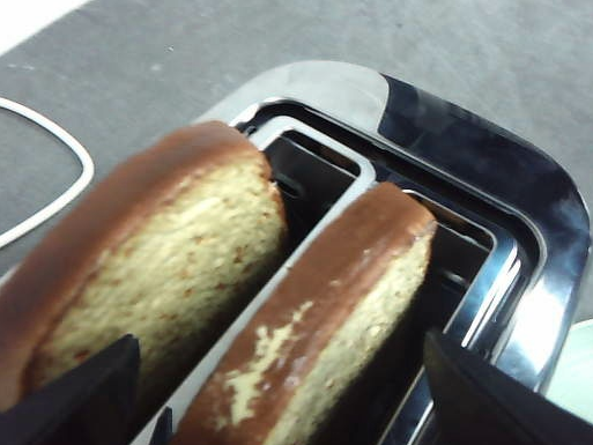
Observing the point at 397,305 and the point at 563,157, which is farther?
the point at 563,157

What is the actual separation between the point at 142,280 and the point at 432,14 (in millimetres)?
539

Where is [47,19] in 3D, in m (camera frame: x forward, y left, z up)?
(0.533, 0.254, 0.208)

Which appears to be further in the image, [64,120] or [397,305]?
[64,120]

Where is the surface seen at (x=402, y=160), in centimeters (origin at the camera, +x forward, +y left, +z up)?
(20.1, -4.0, 2.4)

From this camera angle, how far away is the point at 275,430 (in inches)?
4.36

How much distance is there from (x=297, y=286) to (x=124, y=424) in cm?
4.8

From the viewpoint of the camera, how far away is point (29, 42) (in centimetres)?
52.0

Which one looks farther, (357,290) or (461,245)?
(461,245)

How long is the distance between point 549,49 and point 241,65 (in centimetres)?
32.0

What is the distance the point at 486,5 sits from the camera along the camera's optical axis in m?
0.596

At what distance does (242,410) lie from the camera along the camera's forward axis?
0.109 m

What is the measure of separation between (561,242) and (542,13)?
0.505 m

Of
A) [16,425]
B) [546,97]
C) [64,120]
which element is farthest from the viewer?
[546,97]

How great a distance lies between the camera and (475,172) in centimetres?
19.9

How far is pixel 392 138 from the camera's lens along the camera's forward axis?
20.6cm

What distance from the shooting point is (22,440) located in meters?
0.078

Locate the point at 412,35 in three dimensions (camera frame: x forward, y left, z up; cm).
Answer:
(55.8, -12.2, 19.8)

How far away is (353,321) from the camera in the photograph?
0.124 m

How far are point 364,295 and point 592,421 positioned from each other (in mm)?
287

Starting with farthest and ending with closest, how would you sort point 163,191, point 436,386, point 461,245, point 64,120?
point 64,120 > point 461,245 > point 163,191 > point 436,386

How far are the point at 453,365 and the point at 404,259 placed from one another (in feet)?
0.132

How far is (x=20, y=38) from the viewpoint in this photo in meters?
0.517
